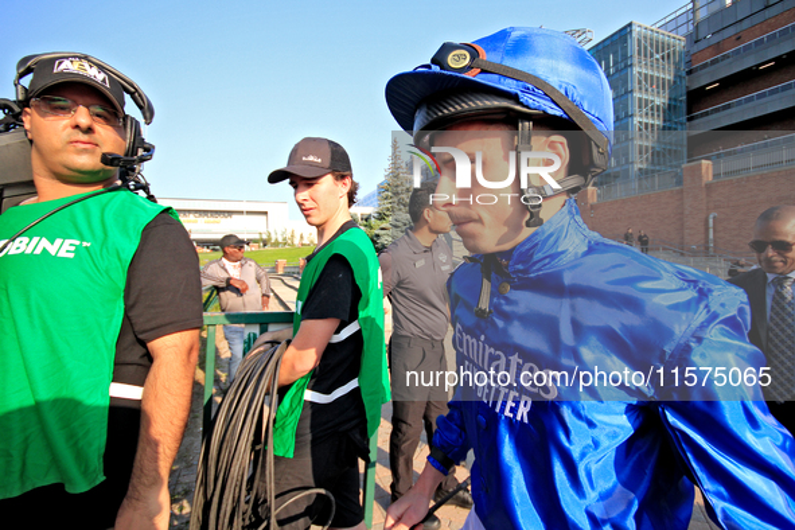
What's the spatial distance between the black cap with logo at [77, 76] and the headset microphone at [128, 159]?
roughly 14.1 cm
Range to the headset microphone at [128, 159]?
Estimated at 76.1 cm.
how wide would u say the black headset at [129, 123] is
Roughly 16.4 cm.
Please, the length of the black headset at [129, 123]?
I'd put the black headset at [129, 123] at 27.9 cm.
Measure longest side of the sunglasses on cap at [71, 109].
Best guess, 14.8 cm.
